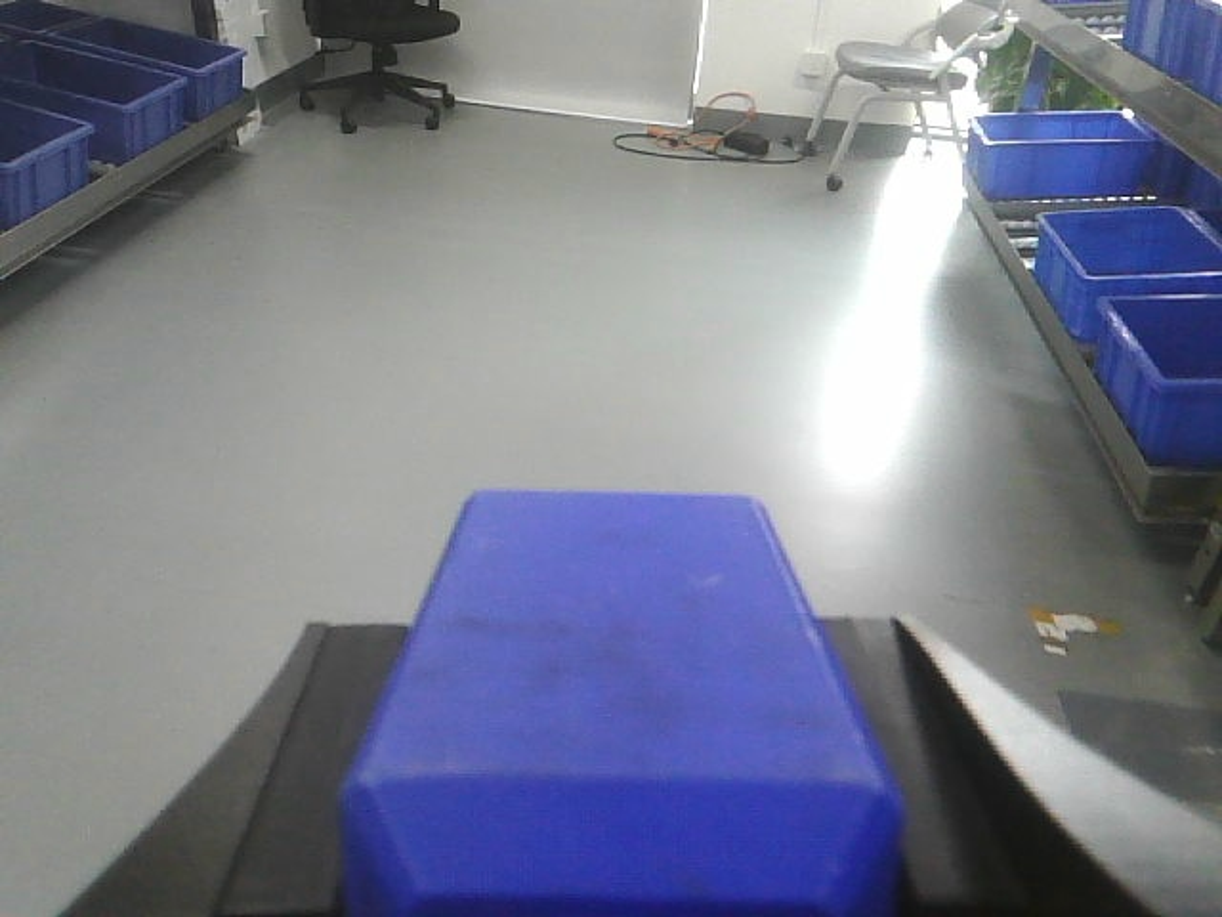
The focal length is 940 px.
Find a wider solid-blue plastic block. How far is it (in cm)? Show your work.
Location: (617, 726)
Opposite edges: (380, 703), (854, 703)
Span in pixels = 854 - 380 = 474 px
Actual span ~ 3.9 cm
Depth = focal length * actual span / span in pixels = 940 * 3.9 / 474 = 7.7 cm
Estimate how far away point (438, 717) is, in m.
0.076
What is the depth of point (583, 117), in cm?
415.0
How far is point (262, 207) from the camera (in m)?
3.016
